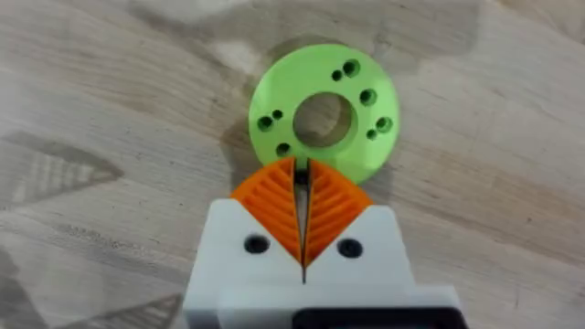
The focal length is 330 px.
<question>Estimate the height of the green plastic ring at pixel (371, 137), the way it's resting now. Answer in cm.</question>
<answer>It's 1.9 cm tall.</answer>
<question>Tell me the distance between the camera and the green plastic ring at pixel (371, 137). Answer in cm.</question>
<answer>That's 20.5 cm.</answer>
